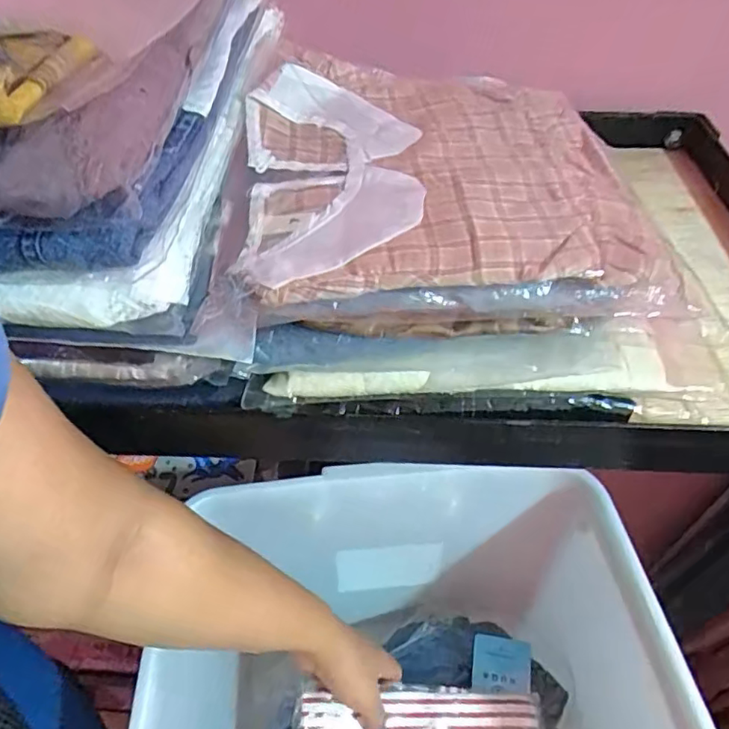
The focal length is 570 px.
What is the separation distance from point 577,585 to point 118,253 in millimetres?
489

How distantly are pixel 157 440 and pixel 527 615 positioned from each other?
1.394 ft

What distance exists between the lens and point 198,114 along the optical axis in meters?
0.327

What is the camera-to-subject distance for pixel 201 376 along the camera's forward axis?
1.054 ft

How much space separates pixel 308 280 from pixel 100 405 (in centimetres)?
17.1

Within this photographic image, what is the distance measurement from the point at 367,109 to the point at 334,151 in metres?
0.055

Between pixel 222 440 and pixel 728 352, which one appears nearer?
pixel 222 440

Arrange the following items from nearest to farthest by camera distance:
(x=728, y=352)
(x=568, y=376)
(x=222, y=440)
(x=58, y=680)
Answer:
(x=568, y=376) < (x=222, y=440) < (x=728, y=352) < (x=58, y=680)

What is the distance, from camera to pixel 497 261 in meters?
0.271

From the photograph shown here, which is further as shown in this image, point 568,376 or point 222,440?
point 222,440

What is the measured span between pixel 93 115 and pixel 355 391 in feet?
0.626

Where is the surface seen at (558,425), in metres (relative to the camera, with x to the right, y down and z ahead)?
(0.114, 0.036, 0.336)

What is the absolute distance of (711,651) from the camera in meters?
1.028

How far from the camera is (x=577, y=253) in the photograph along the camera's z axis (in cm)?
27.7

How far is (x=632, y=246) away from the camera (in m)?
0.284

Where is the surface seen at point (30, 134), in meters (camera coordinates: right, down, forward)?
(-0.139, -0.096, 0.237)

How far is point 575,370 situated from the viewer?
0.308 meters

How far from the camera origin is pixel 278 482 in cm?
48.6

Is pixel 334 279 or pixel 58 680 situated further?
pixel 58 680

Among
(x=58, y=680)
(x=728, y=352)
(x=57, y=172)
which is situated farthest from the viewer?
(x=58, y=680)

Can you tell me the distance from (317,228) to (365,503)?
29.7 centimetres

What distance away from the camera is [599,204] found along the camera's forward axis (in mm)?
309

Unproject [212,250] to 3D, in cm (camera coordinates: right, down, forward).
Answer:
(-8.8, -6.6, 33.0)
